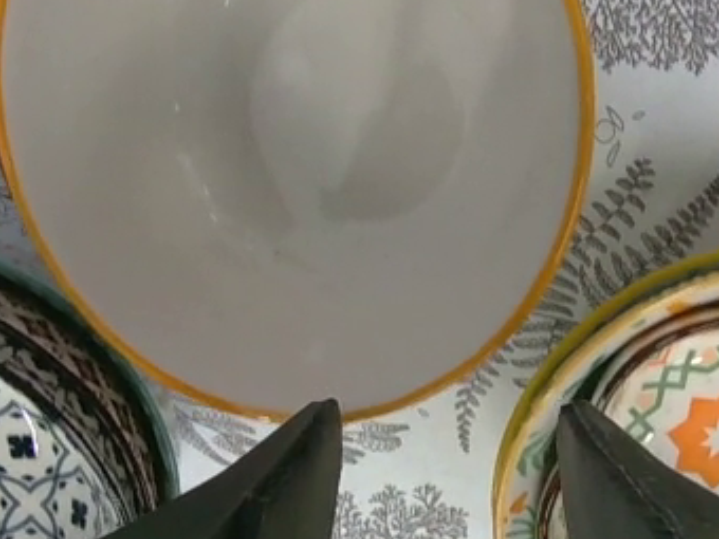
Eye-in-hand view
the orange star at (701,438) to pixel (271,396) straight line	11.5 centimeters
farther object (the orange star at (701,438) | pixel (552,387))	The orange star at (701,438)
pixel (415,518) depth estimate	25.3 centimeters
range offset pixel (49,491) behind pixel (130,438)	4.3 centimeters
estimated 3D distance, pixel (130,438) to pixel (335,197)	7.5 centimeters
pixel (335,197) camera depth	20.7 centimeters
